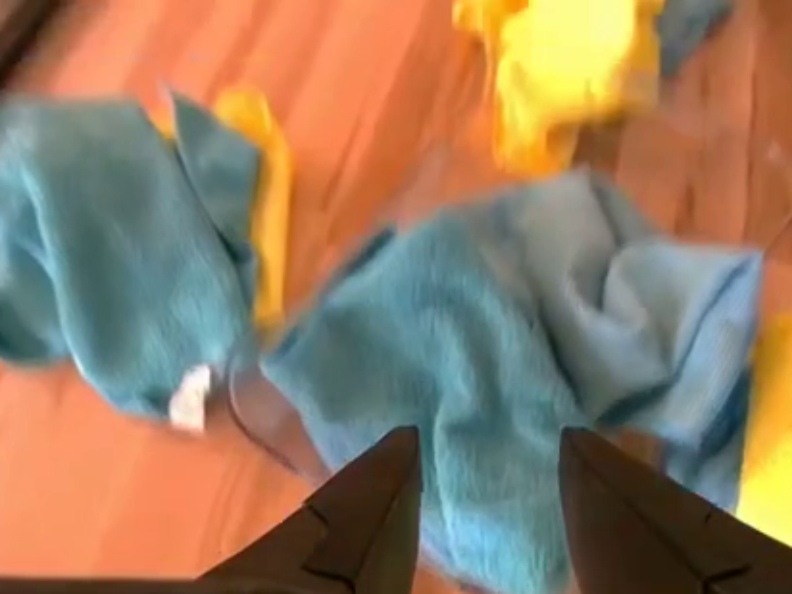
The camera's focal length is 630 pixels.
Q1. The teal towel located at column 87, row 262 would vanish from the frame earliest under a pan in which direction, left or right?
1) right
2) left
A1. 1

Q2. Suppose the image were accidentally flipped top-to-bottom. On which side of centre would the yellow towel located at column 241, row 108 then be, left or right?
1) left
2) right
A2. 1

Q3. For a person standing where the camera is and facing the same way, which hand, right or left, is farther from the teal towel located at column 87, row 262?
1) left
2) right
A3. 2

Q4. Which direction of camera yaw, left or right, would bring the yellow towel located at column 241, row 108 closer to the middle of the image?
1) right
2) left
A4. 2

